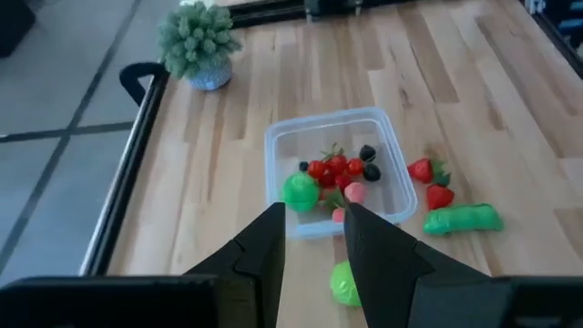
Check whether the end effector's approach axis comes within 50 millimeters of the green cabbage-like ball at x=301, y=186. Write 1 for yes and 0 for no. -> 0
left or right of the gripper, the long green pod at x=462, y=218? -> Should be right.
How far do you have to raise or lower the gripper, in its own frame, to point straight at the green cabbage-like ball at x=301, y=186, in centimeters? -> Shift 9.9 centimeters down.
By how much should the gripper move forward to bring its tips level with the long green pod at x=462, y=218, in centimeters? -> 21.4 centimeters more.
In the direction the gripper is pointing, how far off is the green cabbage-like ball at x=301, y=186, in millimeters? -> The green cabbage-like ball at x=301, y=186: 255 millimeters.
